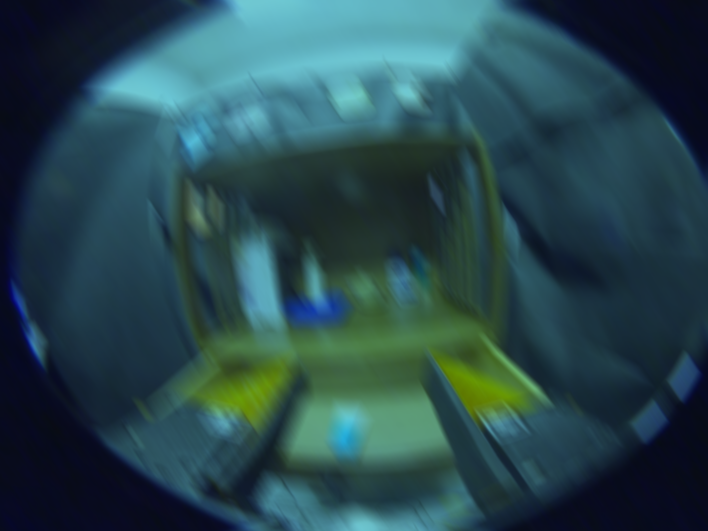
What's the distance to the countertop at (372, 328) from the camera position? 0.458 m
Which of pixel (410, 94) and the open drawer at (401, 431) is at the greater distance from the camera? pixel (410, 94)
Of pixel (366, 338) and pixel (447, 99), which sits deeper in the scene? pixel (447, 99)
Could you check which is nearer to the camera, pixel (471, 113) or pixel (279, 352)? pixel (279, 352)
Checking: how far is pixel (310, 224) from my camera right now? 0.690 m
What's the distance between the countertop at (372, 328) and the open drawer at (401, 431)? 0.244 m
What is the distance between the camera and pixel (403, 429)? 0.259 m
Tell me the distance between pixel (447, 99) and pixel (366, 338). 1.605 m
